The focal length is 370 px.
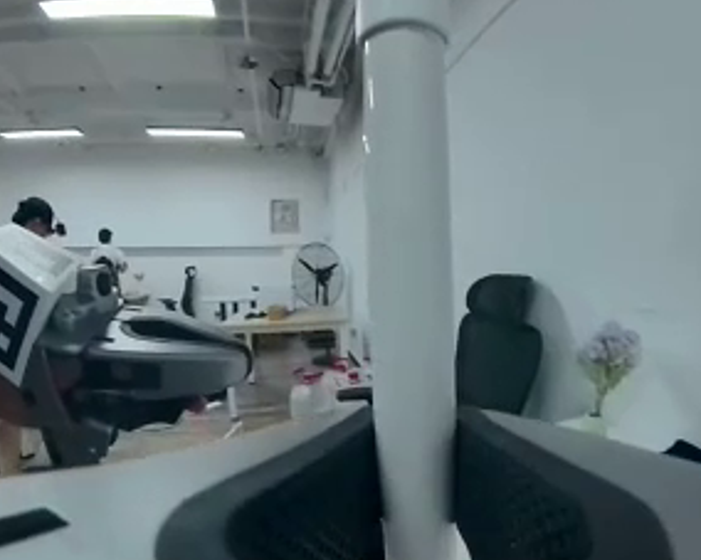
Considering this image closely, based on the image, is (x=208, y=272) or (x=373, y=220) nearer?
(x=373, y=220)

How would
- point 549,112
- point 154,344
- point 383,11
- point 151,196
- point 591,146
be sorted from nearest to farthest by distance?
point 383,11 < point 154,344 < point 591,146 < point 549,112 < point 151,196

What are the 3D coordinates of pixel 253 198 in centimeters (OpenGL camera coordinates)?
(-163.1, 131.4, -608.6)

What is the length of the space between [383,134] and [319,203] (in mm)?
6370

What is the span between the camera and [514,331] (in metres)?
1.092

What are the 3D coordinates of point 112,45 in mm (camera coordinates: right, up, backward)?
(-2692, 2406, -3335)

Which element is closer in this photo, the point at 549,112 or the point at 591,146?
the point at 591,146

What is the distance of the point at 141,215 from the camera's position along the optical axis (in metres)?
5.722

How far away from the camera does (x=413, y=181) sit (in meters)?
0.080

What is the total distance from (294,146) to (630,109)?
5980 mm

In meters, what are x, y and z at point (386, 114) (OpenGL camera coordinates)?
(0.008, 0.038, -0.081)

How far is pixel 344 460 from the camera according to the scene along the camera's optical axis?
0.281ft

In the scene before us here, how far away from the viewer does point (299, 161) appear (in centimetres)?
614.5

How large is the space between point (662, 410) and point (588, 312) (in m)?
0.326

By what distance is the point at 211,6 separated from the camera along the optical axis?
6.696 ft

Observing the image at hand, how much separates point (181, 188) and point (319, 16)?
4.520 meters

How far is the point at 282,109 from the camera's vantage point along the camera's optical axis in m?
4.117

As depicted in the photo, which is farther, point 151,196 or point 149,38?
point 151,196

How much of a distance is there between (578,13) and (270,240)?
576.2 cm

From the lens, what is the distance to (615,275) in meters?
0.786

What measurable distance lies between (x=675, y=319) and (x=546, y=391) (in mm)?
550

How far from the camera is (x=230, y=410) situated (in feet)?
10.256

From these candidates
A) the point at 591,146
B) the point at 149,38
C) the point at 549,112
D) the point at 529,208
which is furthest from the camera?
the point at 149,38
